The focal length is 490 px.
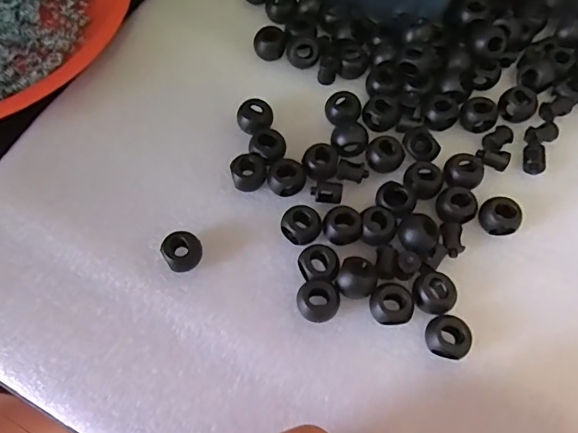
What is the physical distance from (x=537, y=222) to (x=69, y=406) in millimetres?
219

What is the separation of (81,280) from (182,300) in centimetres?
4.5

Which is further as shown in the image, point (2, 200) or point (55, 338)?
point (2, 200)

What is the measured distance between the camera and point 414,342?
0.674ft

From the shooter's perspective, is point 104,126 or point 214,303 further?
point 104,126

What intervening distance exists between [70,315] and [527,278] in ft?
0.66

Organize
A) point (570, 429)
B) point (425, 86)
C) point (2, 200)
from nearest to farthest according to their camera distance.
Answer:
1. point (570, 429)
2. point (2, 200)
3. point (425, 86)

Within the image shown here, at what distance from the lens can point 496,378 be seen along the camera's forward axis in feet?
0.66

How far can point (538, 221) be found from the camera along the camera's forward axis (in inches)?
9.11

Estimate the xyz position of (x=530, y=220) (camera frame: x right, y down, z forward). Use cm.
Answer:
(11.2, 0.2, 23.1)

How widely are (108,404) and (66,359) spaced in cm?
2.6

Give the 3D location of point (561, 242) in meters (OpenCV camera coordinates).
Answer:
(0.125, 0.012, 0.229)

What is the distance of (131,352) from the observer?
0.660ft

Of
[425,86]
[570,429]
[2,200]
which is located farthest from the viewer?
[425,86]

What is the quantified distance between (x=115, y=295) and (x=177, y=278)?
0.03m

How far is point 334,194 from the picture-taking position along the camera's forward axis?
8.98 inches

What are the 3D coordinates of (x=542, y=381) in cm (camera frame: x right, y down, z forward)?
(10.3, 6.7, 20.3)

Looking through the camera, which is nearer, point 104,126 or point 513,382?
point 513,382

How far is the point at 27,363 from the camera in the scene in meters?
0.20

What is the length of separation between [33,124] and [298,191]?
13.8 centimetres

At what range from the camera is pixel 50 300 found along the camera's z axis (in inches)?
8.18

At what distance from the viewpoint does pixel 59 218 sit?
224 mm

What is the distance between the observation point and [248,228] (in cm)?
22.5
